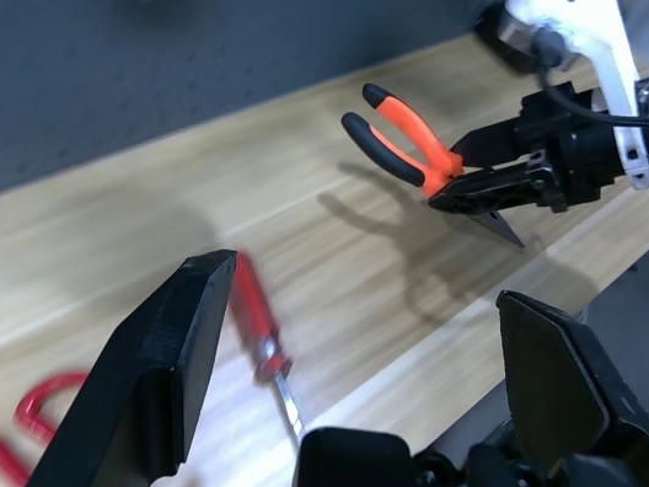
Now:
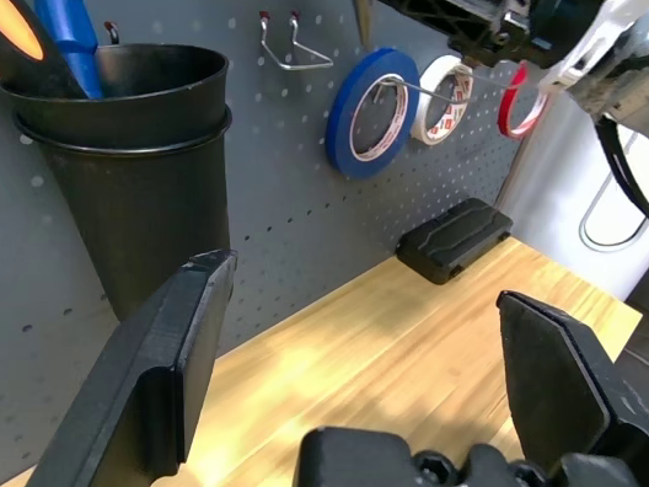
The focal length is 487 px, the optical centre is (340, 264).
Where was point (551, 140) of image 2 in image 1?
out of view
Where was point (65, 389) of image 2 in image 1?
[52, 93]
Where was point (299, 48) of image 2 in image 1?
out of view
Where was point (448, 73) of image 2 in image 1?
out of view
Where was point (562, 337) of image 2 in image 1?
on the gripper
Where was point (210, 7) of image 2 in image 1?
out of view
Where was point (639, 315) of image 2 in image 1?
out of view
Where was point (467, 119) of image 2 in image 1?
out of view
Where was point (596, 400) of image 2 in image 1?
on the gripper
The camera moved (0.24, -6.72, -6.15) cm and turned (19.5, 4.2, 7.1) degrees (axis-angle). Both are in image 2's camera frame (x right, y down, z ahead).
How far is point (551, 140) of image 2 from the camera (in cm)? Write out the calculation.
Same point in image 1: out of view, so can't triangulate
Depth ≈ 99.1 cm
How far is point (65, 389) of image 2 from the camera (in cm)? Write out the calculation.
Same point in image 1: (52, 93)
Lens distortion: small
With the camera's turn undone = (52, 93) rotated by (-19.5, -4.2, -7.1) degrees = (8, 300)
Disparity in y = 300 − 389 = -89 px
Pixels from centre = 300 − 264 = 36 px
Depth = (focal length × move down − pixels from centre × move ahead) / disparity = (487 × (-6.72) − 36 × (-6.15)) / (-89) = (-3272.64 − (-221.4)) / (-89) = -3051.24 / (-89) = 34.3 cm
